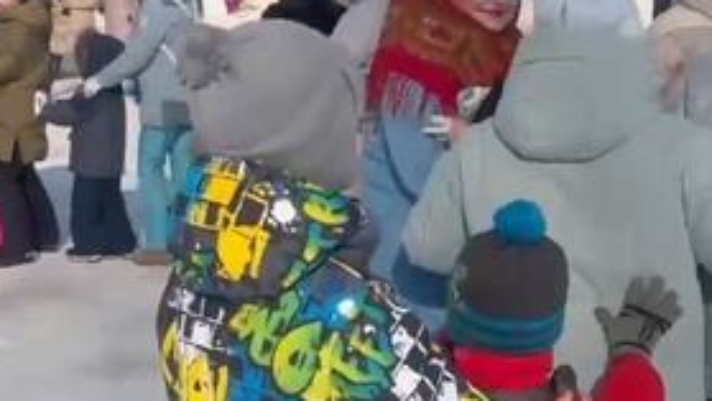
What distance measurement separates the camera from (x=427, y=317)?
9.90 feet

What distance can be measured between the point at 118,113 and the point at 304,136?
5.70m

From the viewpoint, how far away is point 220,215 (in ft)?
6.58

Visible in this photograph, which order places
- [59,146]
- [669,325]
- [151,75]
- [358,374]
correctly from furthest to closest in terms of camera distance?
[59,146]
[151,75]
[669,325]
[358,374]

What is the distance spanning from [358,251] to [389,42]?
5.66 feet

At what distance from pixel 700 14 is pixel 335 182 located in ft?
9.21

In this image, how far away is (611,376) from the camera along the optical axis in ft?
7.30

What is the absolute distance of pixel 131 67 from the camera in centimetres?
724

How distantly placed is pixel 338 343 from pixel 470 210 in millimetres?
700

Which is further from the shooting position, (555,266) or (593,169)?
(593,169)

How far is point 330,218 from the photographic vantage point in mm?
2013

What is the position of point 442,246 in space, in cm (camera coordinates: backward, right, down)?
(-268, 16, 8)

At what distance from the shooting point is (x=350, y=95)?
2144mm

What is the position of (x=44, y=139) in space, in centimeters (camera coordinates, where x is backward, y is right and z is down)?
(-751, -156, -31)

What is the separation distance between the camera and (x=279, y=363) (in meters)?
2.00

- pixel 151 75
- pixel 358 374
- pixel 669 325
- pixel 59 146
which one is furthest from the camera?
pixel 59 146

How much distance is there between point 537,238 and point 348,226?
257 millimetres

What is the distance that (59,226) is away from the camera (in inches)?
340

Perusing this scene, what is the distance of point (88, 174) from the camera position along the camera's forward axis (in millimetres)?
7709

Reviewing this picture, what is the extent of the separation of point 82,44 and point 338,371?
610 centimetres

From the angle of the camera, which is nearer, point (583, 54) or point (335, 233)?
point (335, 233)

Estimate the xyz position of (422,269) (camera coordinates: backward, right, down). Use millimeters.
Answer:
(-2831, 126, 131)
